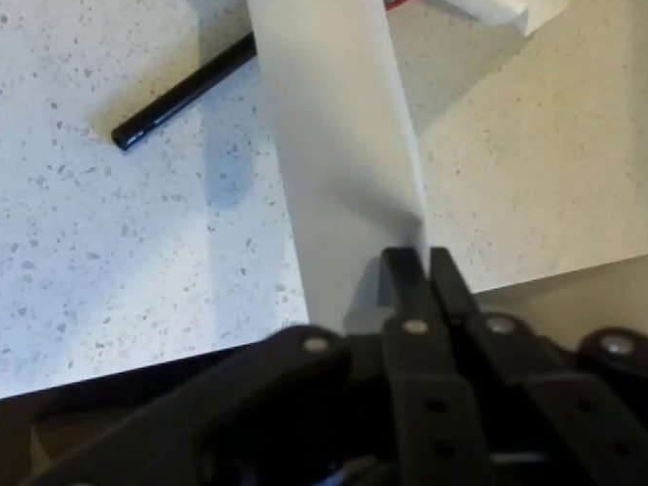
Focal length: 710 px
How far into the scene is point (634, 319), counting from the camera? Report lengths in metres. Digits only.
0.689
Of the black rod at (184, 94) and point (415, 78), which one is farther from the camera?
point (415, 78)
Camera distance of point (243, 150)? Report lengths in metres. Digits only.
0.348
Point (65, 285) or point (579, 208): which one is nearer the camera?
point (65, 285)
Which sits in front relative to the camera, point (542, 63) or point (55, 109)?
point (55, 109)
How far from the black rod at (184, 94) is point (542, 63)? Report lengths in metres. Digits only.
0.286
